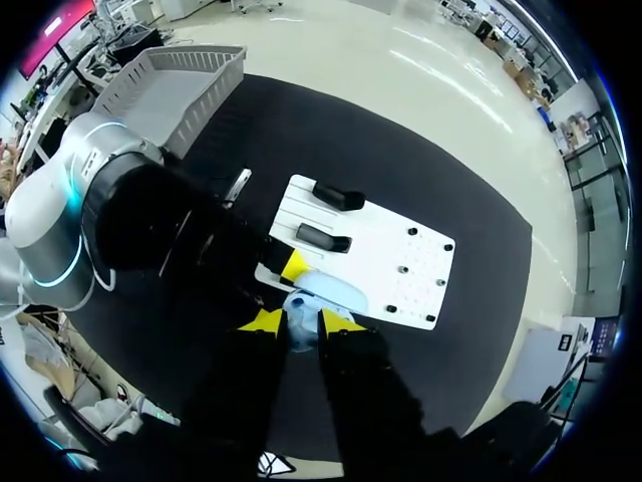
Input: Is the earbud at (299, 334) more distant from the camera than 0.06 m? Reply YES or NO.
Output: YES
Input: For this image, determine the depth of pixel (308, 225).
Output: 26.3 cm
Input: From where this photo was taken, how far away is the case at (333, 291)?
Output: 11.8 cm
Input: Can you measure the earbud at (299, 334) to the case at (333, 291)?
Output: 3.2 cm
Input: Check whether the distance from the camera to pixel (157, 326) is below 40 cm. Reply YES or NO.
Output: YES
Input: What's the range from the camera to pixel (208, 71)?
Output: 32.6 cm
